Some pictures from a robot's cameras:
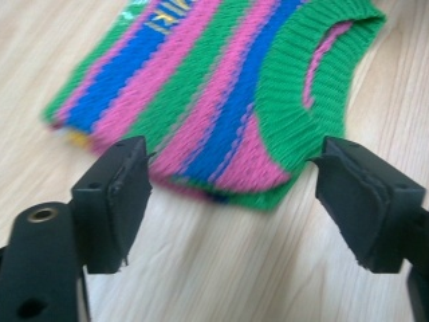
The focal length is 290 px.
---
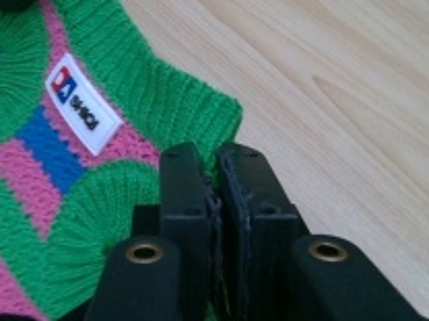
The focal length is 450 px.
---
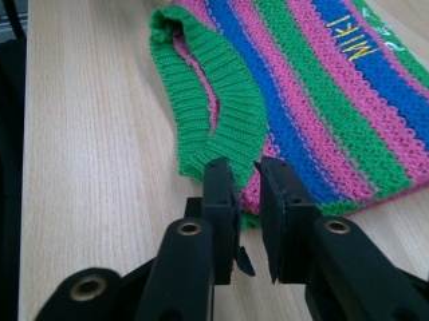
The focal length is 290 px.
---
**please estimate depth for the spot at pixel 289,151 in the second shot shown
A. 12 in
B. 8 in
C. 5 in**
B. 8 in

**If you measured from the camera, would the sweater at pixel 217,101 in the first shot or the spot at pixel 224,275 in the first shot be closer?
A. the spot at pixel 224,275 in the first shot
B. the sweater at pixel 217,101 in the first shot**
A. the spot at pixel 224,275 in the first shot

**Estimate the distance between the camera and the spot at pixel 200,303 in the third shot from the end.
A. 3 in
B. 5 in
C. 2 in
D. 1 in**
B. 5 in

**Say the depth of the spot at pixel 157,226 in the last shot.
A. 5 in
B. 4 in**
A. 5 in

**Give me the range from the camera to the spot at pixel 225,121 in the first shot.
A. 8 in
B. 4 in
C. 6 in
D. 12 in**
C. 6 in

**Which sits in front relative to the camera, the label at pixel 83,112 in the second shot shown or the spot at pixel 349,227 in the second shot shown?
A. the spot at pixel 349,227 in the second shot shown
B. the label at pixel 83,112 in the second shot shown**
B. the label at pixel 83,112 in the second shot shown

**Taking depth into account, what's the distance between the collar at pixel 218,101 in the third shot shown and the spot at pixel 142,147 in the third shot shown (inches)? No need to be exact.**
2 in.

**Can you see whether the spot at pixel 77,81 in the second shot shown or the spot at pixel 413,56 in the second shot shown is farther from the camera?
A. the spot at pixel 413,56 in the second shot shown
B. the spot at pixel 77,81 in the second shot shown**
A. the spot at pixel 413,56 in the second shot shown

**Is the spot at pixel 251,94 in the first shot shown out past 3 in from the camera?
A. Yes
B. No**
A. Yes

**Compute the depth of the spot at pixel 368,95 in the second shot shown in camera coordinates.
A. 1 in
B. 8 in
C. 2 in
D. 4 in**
B. 8 in

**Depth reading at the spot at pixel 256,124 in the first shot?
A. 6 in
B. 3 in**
A. 6 in

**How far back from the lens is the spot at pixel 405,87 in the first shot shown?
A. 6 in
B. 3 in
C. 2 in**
A. 6 in

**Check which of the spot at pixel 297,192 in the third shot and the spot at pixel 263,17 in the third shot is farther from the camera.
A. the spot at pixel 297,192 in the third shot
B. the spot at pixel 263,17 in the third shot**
B. the spot at pixel 263,17 in the third shot

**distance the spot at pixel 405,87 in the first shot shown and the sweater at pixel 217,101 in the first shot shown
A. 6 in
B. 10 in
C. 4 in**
C. 4 in

